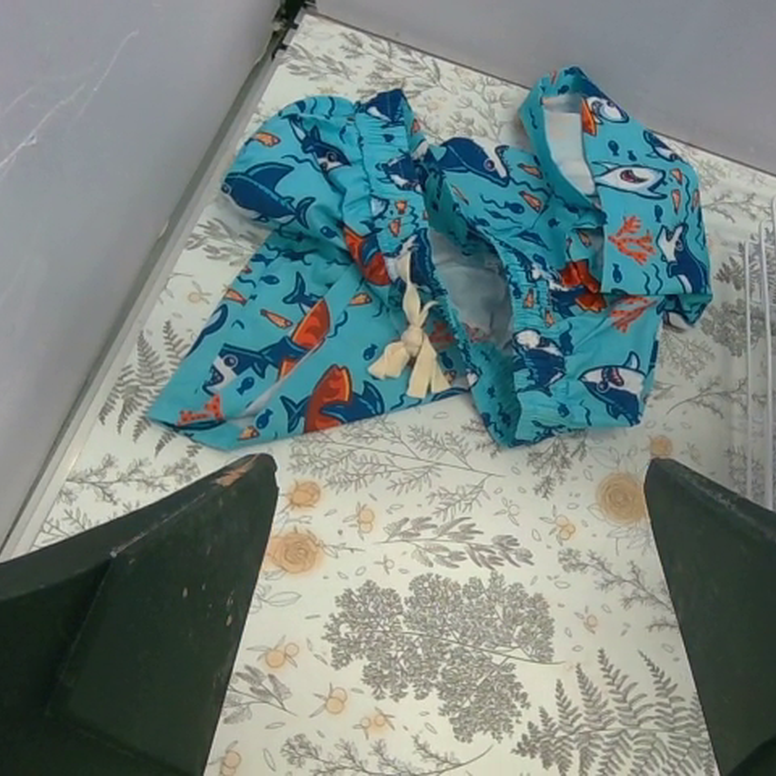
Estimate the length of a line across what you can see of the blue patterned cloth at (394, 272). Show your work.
Real size: about 39.4 cm
Endpoints: (224, 292), (703, 238)
Size in the image = sqrt((703 - 224)^2 + (292 - 238)^2) = 482 px
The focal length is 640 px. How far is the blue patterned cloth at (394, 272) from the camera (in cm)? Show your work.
Distance from the camera = focal length * real size / size in the image = 640 * 39.4 / 482 = 52.3 cm
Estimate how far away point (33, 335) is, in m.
0.404
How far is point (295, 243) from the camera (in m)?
0.496
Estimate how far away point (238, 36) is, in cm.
55.5
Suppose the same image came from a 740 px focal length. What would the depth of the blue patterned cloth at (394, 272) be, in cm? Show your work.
Distance from the camera = focal length * real size / size in the image = 740 * 39.4 / 482 = 60.5 cm
